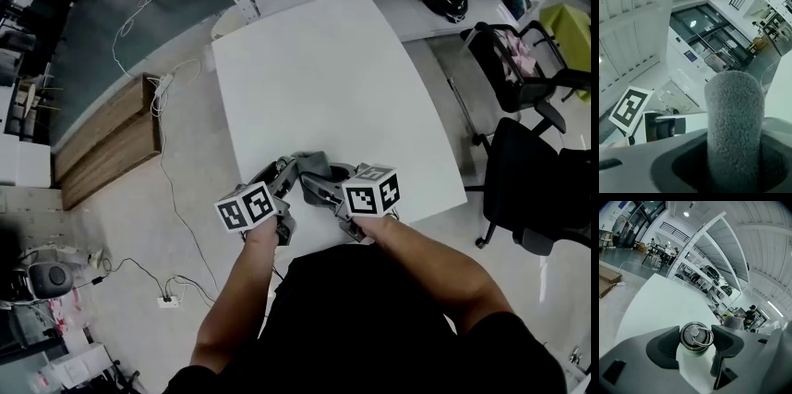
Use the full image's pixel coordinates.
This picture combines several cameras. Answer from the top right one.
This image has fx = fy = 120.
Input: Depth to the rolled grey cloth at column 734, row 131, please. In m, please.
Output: ~0.072 m.
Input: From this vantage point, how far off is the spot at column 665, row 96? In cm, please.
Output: ~301.5 cm.
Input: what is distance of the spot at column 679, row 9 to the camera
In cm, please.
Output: ~467.3 cm.
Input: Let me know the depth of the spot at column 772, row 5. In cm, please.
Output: ~41.4 cm.
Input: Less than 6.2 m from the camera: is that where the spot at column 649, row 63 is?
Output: Yes.
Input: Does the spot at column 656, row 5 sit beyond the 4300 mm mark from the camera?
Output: No.
